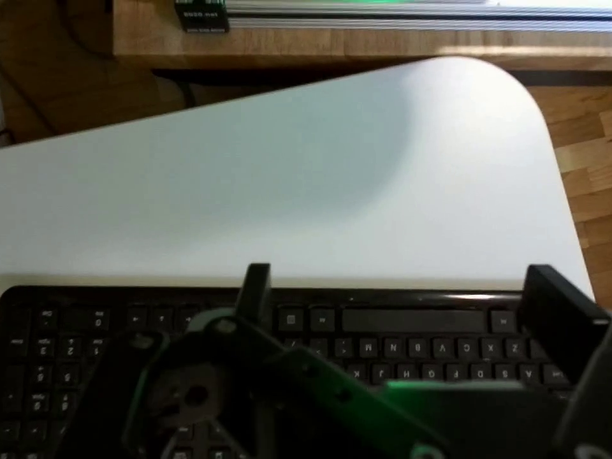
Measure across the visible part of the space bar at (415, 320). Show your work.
True size ≈ 11.0 cm
Opposite edges: (342, 320), (484, 320)
Apparent size = 484 - 342 = 142 px
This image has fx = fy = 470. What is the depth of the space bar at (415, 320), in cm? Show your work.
Depth = focal length * true size / apparent size = 470 * 11.0 / 142 = 36.4 cm
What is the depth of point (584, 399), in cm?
8.2
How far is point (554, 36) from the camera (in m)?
0.402
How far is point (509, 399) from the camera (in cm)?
9.2
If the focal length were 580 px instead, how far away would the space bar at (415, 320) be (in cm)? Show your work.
Depth = focal length * true size / apparent size = 580 * 11.0 / 142 = 44.9 cm
